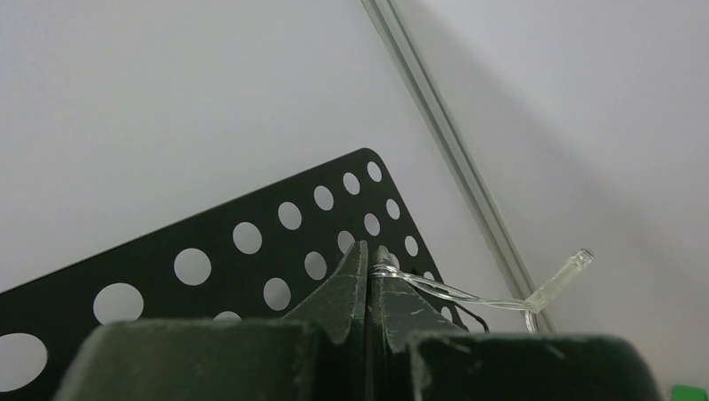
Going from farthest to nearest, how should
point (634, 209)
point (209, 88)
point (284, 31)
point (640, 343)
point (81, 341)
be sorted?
point (640, 343), point (634, 209), point (284, 31), point (209, 88), point (81, 341)

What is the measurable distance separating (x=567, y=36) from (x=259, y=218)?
414 millimetres

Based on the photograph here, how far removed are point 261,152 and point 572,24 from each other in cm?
37.9

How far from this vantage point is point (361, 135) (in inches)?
18.84

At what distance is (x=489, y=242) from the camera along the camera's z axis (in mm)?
645

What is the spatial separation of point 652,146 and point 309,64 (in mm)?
422

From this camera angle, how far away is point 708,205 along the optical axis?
45.0cm

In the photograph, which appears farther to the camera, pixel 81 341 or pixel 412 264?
pixel 412 264

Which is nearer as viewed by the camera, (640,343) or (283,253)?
(283,253)

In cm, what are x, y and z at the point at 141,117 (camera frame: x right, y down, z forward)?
(-16.2, -6.3, 29.8)

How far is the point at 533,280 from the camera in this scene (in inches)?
26.53

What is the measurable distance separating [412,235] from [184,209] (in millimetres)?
221

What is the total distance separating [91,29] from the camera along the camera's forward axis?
287 millimetres

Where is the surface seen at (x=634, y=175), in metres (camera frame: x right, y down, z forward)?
(0.363, -0.033, 0.482)

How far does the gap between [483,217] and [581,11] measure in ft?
1.050

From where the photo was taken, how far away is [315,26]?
1.509ft

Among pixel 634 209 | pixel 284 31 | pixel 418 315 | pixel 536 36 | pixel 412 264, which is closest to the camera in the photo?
pixel 418 315

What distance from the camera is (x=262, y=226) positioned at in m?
0.273

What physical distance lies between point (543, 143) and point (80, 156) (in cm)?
52.4

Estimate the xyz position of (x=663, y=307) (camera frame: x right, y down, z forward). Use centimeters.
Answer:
(46.6, 16.2, 55.6)

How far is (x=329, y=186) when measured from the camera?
0.339 meters

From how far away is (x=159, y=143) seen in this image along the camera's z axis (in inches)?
11.95

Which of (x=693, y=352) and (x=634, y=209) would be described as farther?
(x=693, y=352)
